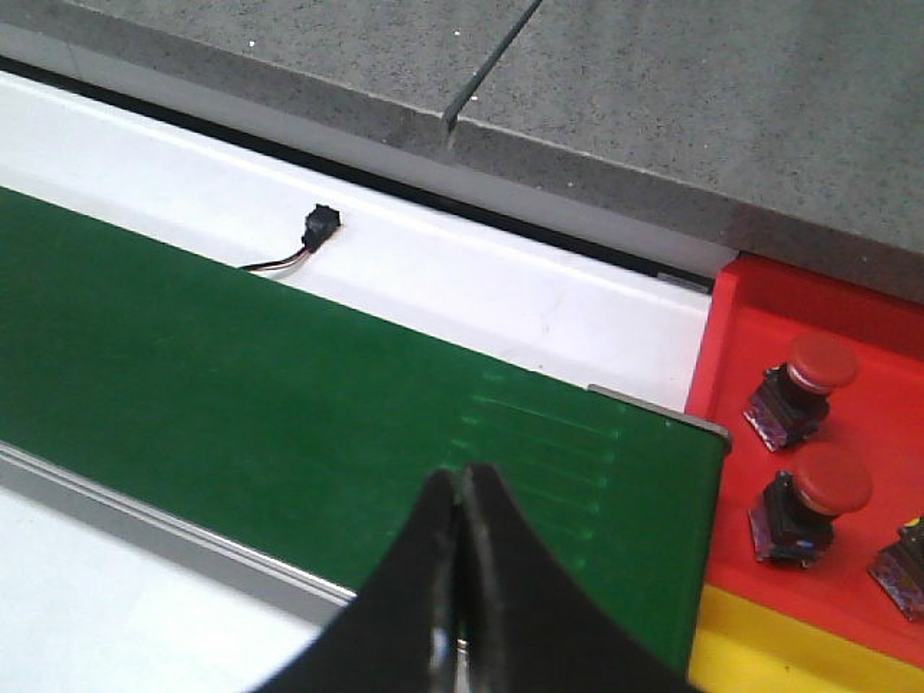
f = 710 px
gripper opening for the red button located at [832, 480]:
3.6 cm
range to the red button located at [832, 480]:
34.8 cm
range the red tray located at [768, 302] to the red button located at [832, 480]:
19.1 cm
